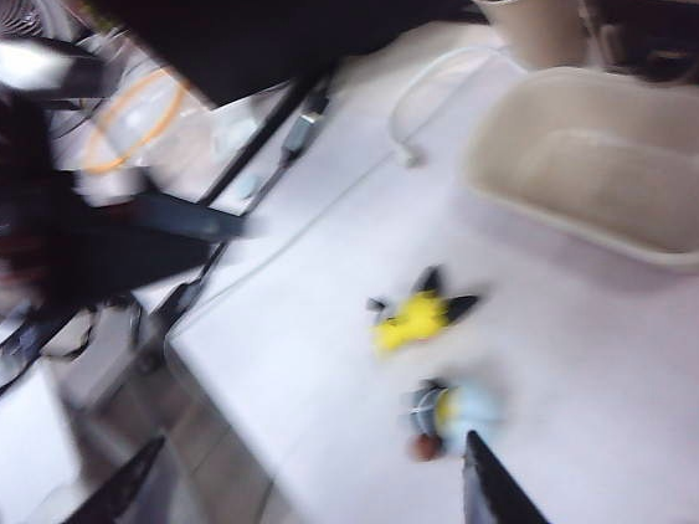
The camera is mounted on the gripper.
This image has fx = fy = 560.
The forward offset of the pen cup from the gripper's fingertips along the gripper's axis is 36.3 centimeters.
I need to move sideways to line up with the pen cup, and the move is 11.8 centimeters to the right.
